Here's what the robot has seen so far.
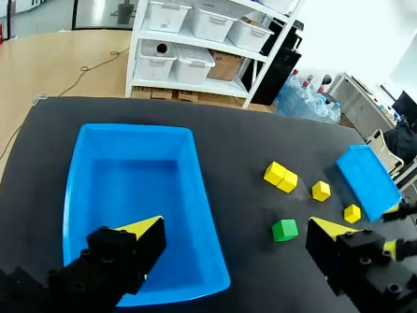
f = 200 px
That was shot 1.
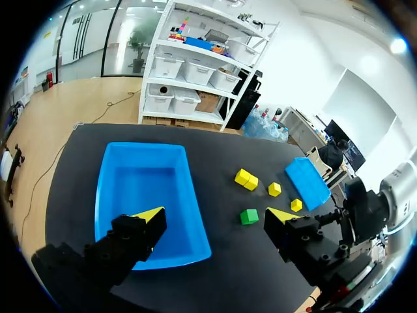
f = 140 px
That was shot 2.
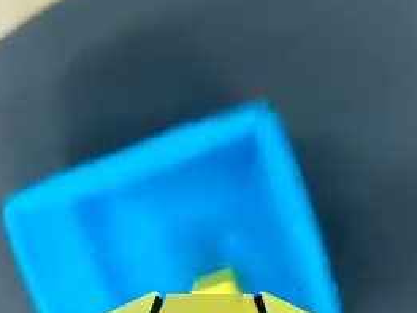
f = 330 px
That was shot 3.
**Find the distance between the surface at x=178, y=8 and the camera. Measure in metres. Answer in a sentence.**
It's about 0.23 meters away.

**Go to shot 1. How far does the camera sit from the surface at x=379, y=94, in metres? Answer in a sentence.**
It's about 1.99 meters away.

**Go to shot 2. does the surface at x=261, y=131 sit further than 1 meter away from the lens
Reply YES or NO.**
YES

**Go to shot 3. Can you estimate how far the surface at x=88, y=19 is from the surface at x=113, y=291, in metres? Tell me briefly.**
Roughly 0.22 meters in a straight line.

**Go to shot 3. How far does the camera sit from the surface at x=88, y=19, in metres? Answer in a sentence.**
It's about 0.24 meters away.

